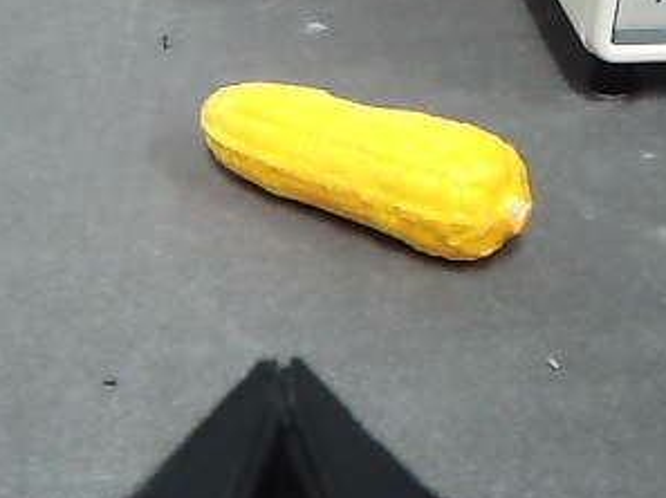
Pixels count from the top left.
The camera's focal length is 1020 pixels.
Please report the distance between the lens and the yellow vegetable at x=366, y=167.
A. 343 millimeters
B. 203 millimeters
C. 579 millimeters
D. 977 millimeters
A
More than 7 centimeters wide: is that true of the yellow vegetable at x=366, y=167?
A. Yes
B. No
B
